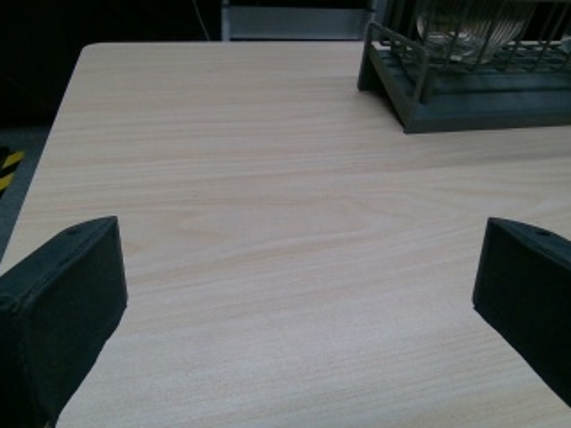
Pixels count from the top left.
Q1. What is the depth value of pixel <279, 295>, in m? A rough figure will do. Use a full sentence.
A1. Pixel <279, 295> has a depth from the camera of 0.17 m.

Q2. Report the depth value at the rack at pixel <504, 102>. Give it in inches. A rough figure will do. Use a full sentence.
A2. In camera coordinates, the rack at pixel <504, 102> has a depth of 13 in.

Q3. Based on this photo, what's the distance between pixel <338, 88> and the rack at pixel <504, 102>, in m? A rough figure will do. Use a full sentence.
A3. Going straight from pixel <338, 88> to the rack at pixel <504, 102> covers 0.14 m.

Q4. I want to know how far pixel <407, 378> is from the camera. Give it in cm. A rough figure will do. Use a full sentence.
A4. Pixel <407, 378> sits 14 cm from the camera.

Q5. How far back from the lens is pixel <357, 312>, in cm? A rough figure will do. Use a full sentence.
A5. Measured from the camera, pixel <357, 312> is 16 cm away.

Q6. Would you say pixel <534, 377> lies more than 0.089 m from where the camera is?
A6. yes

